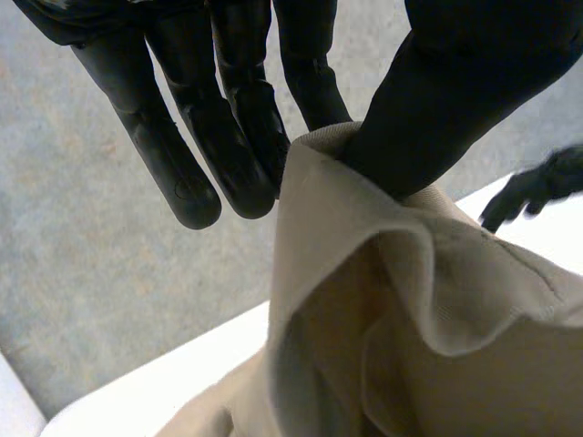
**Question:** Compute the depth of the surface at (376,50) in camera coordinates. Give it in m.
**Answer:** ~0.786 metres

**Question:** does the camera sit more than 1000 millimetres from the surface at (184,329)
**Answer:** no

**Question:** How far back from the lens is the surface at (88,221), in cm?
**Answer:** ~65.3 centimetres

